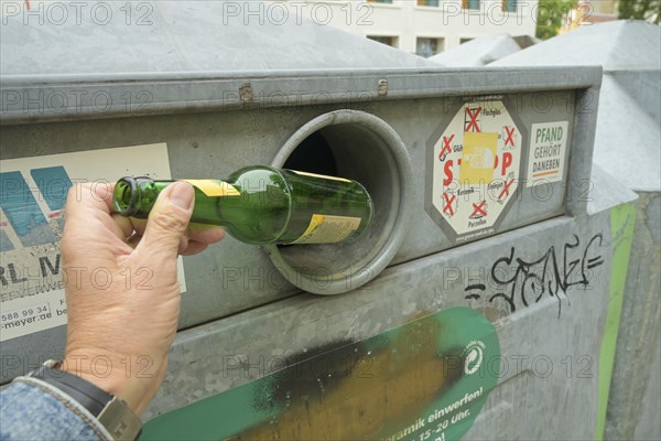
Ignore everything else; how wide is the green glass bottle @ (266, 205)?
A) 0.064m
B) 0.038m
A

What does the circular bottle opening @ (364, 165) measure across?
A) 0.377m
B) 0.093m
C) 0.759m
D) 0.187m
D

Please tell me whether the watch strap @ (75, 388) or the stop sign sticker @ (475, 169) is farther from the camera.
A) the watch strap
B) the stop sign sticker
B

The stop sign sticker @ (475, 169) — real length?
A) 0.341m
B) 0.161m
B

